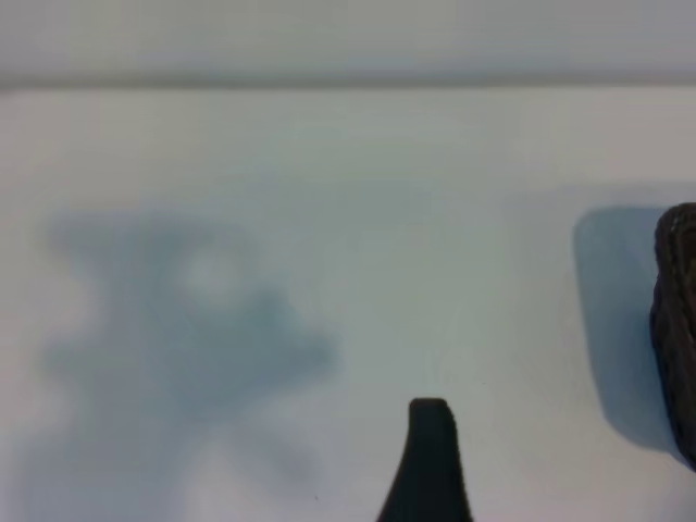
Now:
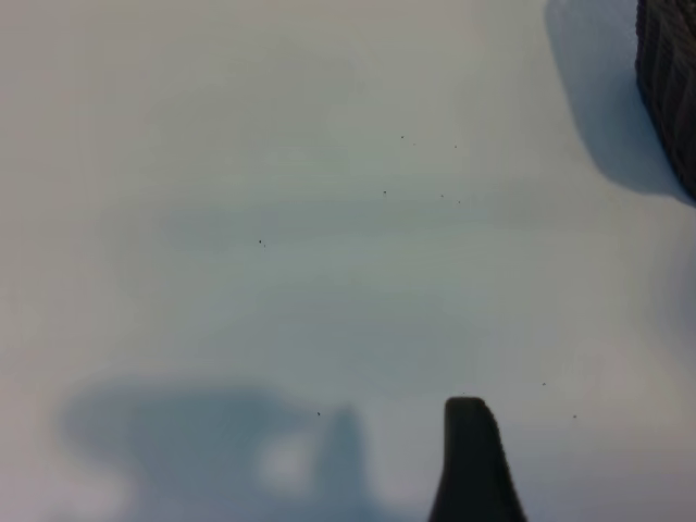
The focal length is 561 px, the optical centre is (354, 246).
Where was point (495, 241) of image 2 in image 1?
[507, 494]
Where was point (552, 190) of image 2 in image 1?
[562, 440]
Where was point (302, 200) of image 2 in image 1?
[340, 433]
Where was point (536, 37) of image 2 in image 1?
[563, 254]
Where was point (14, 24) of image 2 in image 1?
[81, 198]
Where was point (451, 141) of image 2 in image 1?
[476, 375]
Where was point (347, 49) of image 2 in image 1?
[387, 254]
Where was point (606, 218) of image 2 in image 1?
[606, 475]
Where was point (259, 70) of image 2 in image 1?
[306, 273]
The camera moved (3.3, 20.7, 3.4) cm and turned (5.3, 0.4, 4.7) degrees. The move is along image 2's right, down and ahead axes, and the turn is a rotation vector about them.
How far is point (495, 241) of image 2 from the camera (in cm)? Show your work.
Same point in image 1: (507, 494)
Lens distortion: small
With the camera's turn undone = (507, 494) rotated by (-5.3, -0.4, -4.7) degrees = (533, 544)
Disparity in y = 544 - 241 = 303 px
Pixels from centre = 544 - 246 = 298 px
Depth = (focal length * move down - pixels from centre * move ahead) / disparity = (561 * 20.7 - 298 * 3.4) / 303 = (11612.7 - 1013.2) / 303 = 10599.5 / 303 = 35.0 cm
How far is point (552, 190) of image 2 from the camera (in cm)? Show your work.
Same point in image 1: (562, 440)
Lens distortion: small
With the camera's turn undone = (562, 440) rotated by (-5.3, -0.4, -4.7) degrees = (583, 481)
Disparity in y = 481 - 190 = 291 px
Pixels from centre = 481 - 246 = 235 px
Depth = (focal length * move down - pixels from centre * move ahead) / disparity = (561 * 20.7 - 235 * 3.4) / 291 = (11612.7 - 799) / 291 = 10813.7 / 291 = 37.2 cm
